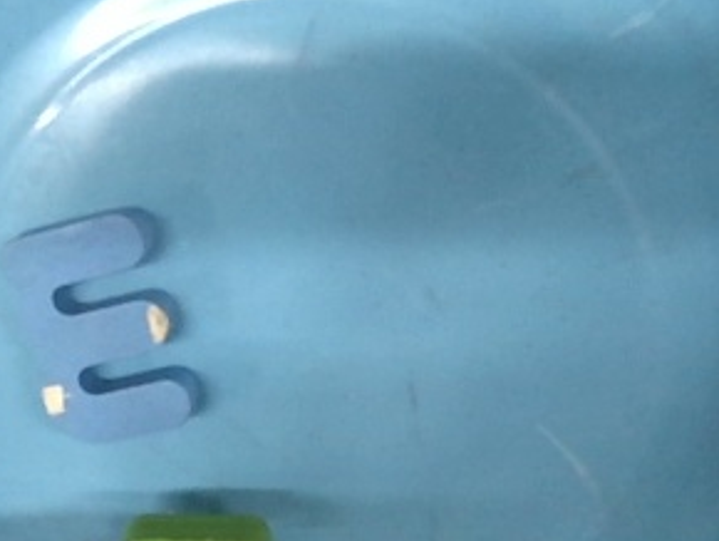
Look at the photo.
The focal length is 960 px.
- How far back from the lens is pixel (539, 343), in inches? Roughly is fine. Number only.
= 6
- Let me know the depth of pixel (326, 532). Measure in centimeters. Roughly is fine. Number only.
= 17
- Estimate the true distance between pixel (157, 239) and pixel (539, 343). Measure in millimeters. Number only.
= 65
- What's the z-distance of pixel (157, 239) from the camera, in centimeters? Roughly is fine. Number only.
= 15
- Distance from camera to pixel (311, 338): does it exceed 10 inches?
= No
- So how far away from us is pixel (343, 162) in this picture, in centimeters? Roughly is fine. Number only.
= 15
